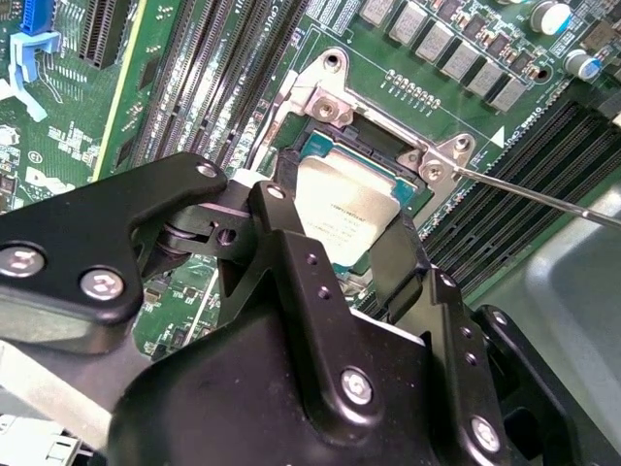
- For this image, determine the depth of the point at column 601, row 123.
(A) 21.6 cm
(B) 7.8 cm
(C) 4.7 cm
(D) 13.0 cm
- D
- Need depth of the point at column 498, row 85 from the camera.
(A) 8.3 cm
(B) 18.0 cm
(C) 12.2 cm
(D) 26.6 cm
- C
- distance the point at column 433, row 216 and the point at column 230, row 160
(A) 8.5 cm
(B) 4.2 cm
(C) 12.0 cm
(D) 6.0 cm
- A
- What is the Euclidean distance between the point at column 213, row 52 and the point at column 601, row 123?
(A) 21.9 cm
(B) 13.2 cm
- B
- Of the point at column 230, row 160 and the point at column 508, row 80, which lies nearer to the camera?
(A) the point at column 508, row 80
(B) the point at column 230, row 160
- A
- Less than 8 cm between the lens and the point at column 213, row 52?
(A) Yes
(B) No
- B
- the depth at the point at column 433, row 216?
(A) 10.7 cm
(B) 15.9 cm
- B
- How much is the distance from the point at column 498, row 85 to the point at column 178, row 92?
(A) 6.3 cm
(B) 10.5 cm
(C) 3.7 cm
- B
